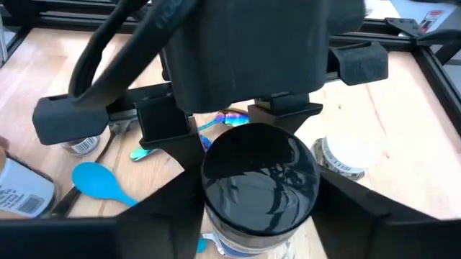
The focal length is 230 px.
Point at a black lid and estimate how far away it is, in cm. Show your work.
Position in the image: (215, 188)
Opposite edges: (207, 208), (314, 159)
Span in pixels = sqrt((314 - 207)**2 + (208 - 159)**2) = 118 px
True span ~ 4.3 cm
Depth = focal length * true span / span in pixels = 230 * 4.3 / 118 = 8.4 cm
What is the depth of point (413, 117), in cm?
36.5
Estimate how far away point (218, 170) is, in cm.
8.5
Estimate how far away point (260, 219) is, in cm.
7.6
